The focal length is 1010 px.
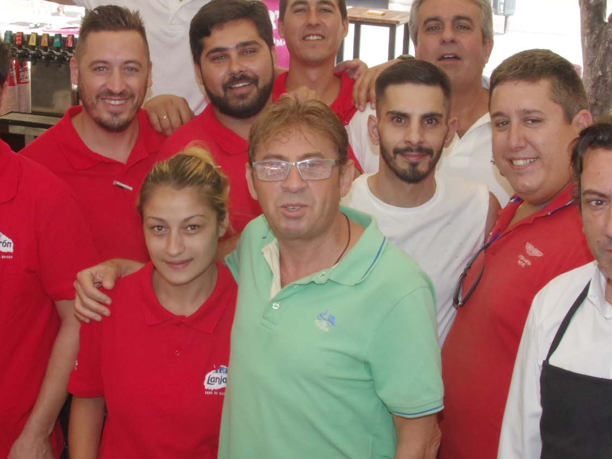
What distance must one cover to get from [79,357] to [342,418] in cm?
68

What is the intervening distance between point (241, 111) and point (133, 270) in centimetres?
74

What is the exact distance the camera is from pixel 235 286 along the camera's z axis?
2.28 metres

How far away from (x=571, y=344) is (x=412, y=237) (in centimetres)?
68

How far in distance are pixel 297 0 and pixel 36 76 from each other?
4.68 feet

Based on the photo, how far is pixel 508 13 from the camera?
1294 cm

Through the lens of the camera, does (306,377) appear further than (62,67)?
No

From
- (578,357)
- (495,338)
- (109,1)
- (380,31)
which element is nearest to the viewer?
(578,357)

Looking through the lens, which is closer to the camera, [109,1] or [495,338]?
[495,338]

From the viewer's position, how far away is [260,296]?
212cm

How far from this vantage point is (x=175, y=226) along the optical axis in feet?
6.95

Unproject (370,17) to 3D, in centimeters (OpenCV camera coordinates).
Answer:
(55, -188, 907)

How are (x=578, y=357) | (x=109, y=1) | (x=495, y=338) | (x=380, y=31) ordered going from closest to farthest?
(x=578, y=357), (x=495, y=338), (x=109, y=1), (x=380, y=31)

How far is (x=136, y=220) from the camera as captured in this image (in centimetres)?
288

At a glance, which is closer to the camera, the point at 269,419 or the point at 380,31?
the point at 269,419

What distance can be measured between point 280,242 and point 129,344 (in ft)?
1.33

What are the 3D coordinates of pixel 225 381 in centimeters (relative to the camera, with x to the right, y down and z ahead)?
(-18, 33, 220)

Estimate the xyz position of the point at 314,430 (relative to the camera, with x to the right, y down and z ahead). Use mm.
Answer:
(12, 405, 2067)

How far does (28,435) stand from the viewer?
2.44m

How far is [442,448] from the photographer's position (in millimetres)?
2407

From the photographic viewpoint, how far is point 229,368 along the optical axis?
2165mm

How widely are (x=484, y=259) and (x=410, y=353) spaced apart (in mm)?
434

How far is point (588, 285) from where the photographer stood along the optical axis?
197 cm
